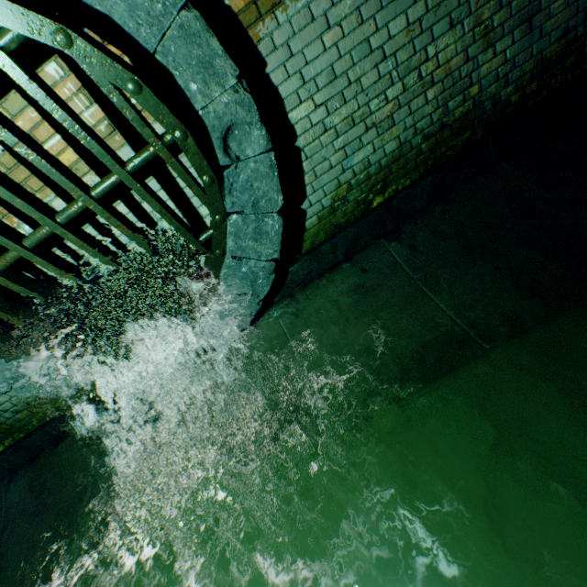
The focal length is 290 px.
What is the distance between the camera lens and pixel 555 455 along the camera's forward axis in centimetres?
155

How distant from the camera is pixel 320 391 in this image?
2.40 meters

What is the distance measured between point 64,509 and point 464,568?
358 cm

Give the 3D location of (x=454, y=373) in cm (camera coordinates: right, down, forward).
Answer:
(112, 56, 204)

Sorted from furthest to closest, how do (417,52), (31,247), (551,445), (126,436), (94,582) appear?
(126,436) → (94,582) → (417,52) → (31,247) → (551,445)

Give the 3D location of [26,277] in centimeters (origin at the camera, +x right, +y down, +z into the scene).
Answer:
(-205, -12, 225)

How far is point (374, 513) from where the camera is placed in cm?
178

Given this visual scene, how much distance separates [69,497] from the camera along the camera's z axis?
9.85 feet

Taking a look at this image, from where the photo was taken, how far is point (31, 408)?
3203mm

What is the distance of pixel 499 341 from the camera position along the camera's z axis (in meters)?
1.97

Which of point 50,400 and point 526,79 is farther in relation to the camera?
point 50,400

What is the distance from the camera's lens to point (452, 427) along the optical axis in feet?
6.15

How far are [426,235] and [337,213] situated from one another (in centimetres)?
84

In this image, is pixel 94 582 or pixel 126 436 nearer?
pixel 94 582

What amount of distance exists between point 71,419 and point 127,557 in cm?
162

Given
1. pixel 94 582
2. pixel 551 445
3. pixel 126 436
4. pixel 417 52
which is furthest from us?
pixel 126 436

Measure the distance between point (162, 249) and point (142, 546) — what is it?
2.39 meters

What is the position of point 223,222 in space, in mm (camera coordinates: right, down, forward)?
(-551, -558, 2305)

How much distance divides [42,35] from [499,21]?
120 inches

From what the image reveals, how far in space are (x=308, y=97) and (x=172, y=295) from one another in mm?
2071

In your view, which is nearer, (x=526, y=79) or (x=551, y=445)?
(x=551, y=445)

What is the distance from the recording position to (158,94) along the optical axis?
175 cm

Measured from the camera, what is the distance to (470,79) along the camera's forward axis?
2.45 metres
